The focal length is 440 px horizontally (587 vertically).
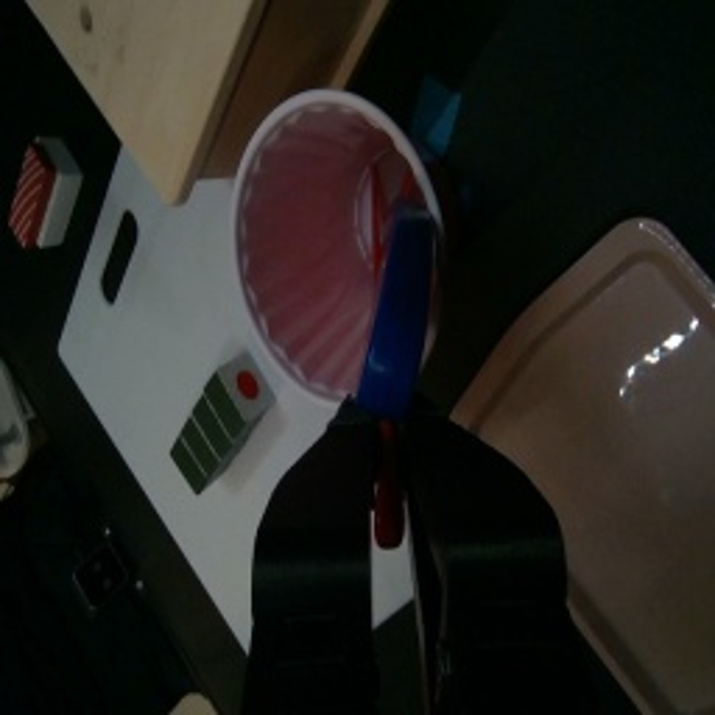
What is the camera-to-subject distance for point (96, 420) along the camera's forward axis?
0.477m

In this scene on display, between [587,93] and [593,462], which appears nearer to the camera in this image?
[587,93]

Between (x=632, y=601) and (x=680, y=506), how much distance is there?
5.6cm

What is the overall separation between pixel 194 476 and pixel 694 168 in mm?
363

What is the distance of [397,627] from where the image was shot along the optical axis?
1.156 ft

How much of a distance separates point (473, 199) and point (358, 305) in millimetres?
83

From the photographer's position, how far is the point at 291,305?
0.236 meters

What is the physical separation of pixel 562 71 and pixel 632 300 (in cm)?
9.8

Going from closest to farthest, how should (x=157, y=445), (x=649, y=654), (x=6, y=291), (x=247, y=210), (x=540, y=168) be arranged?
(x=247, y=210) < (x=540, y=168) < (x=649, y=654) < (x=157, y=445) < (x=6, y=291)

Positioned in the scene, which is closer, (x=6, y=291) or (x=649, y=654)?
(x=649, y=654)

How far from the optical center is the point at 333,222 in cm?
26.2

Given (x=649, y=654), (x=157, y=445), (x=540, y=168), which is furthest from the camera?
(x=157, y=445)

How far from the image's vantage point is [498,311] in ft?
0.871

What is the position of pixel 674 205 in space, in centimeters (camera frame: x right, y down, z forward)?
(15.7, -5.7, 21.6)

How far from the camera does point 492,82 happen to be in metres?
0.240

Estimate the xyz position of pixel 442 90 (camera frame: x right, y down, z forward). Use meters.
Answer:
(0.048, -0.117, 0.253)

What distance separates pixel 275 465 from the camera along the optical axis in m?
0.371

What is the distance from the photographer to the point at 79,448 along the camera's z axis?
503mm

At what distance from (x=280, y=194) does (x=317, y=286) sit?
4.6 centimetres

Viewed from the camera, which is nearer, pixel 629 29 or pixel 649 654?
pixel 629 29

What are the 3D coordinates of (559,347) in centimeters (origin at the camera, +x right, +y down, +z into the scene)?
(11.7, -0.5, 25.4)

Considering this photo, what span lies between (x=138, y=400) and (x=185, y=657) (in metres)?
0.236

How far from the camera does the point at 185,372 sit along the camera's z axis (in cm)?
39.6
